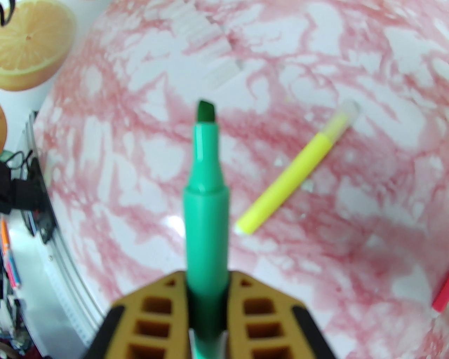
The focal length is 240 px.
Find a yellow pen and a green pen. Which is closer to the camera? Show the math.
Yellow pen: pixel (291, 175), depth ≈ 16.0 cm
Green pen: pixel (205, 217), depth ≈ 6.5 cm
Comparison: 6.5 < 16.0
Closer: green pen
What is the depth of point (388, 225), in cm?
12.8
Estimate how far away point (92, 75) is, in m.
0.341
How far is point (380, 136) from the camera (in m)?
0.141
